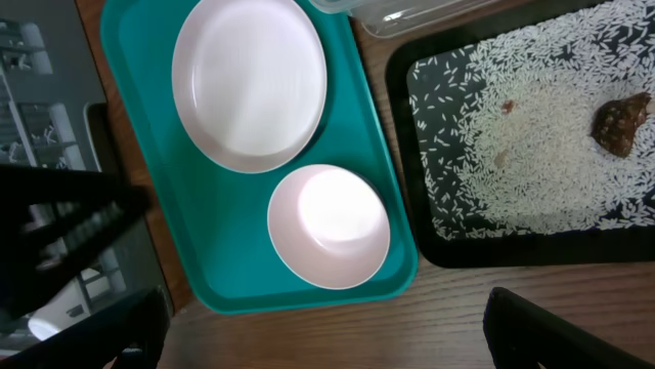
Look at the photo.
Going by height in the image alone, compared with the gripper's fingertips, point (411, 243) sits higher.
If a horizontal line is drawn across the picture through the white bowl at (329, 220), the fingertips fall below it.
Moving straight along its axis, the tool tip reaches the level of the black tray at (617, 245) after 0.14 meters.
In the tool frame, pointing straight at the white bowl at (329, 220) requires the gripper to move down.
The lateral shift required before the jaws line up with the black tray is 0.23 meters right.
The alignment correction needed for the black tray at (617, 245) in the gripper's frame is 0.23 meters right and 0.08 meters down.
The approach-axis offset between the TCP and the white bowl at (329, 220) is 0.23 meters.
